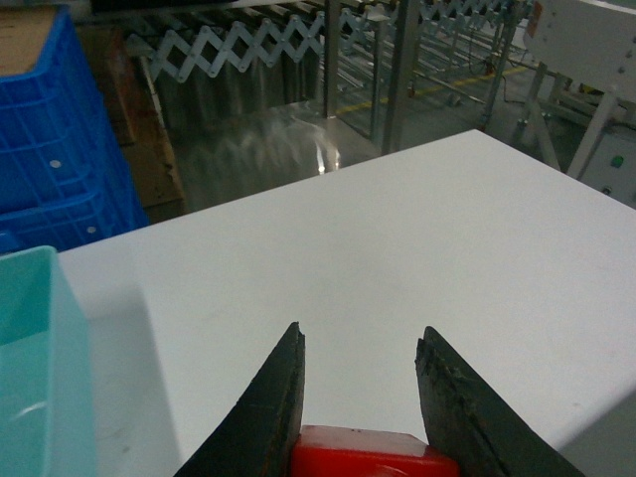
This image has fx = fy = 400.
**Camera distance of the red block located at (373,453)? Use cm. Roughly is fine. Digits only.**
7

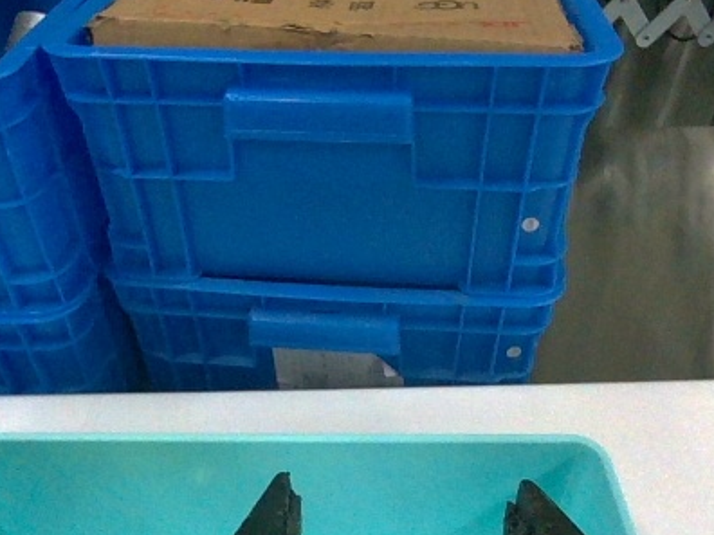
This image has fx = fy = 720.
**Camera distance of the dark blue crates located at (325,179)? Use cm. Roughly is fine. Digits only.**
44

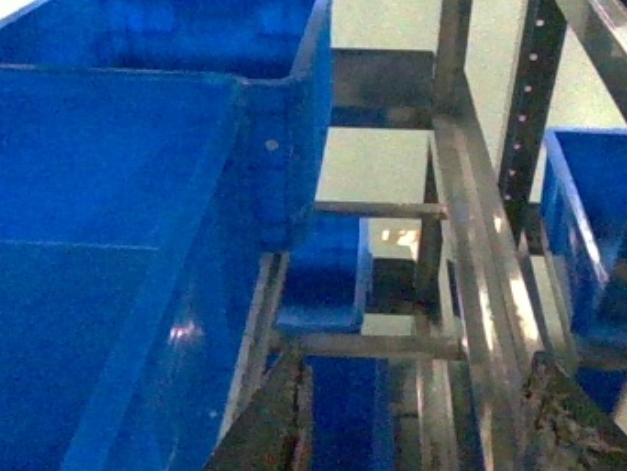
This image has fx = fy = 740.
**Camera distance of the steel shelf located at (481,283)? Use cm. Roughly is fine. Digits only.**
65

